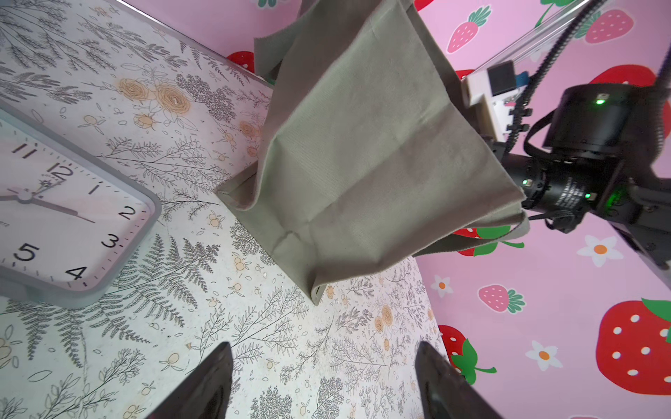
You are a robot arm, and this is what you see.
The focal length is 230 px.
Do you know how far the fingertips are from the grey-green canvas bag located at (363, 163), in metres?
0.187
Do you know how far the fingertips are from the blue square clock located at (65, 218), in metres?
0.255
